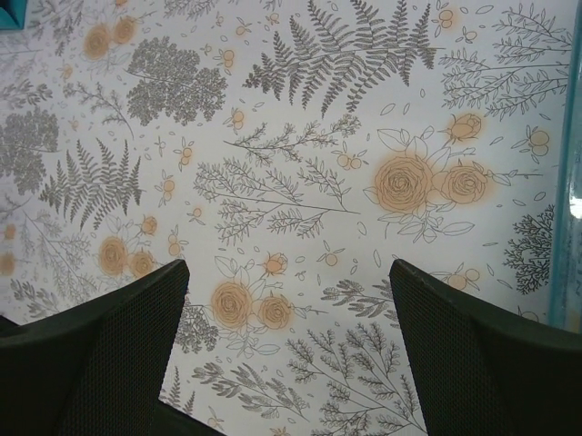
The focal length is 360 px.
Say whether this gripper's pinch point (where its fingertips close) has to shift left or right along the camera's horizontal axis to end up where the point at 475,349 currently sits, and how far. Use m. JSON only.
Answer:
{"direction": "right", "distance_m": 0.043}

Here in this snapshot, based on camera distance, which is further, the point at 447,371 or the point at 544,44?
the point at 544,44

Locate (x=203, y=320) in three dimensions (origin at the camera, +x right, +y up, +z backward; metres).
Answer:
(-0.078, -0.087, -0.315)

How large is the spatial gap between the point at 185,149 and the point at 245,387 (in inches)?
8.58

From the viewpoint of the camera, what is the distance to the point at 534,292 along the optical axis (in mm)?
223

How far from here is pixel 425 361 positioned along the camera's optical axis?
11.0 cm

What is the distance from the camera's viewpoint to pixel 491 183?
0.236 meters

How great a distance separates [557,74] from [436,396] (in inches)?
9.01

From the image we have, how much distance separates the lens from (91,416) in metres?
0.078

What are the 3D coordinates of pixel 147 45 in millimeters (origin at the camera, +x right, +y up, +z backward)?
(-146, 180, -361)

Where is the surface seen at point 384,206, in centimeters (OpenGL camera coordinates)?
(6.8, 1.1, -26.1)

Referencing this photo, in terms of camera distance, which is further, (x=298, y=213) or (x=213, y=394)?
(x=213, y=394)

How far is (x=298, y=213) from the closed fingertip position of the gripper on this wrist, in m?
0.140

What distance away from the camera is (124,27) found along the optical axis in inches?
14.77

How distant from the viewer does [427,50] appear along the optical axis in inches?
10.07

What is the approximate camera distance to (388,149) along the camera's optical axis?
26.3 centimetres

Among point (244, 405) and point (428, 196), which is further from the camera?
point (244, 405)

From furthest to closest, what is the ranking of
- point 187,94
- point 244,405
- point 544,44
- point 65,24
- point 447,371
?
point 65,24
point 187,94
point 244,405
point 544,44
point 447,371

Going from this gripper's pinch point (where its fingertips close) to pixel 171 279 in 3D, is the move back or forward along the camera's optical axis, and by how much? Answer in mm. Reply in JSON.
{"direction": "back", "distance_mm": 21}

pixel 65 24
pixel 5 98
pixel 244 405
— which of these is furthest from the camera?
pixel 5 98

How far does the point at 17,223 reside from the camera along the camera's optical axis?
0.425m

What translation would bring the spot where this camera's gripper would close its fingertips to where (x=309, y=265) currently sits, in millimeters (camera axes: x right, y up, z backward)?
(16, -15, -131)

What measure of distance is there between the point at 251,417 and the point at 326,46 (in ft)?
1.013

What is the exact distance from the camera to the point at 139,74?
1.190ft

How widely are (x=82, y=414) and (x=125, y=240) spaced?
307 millimetres

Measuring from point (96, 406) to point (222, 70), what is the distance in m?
0.303

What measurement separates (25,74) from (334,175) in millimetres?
422
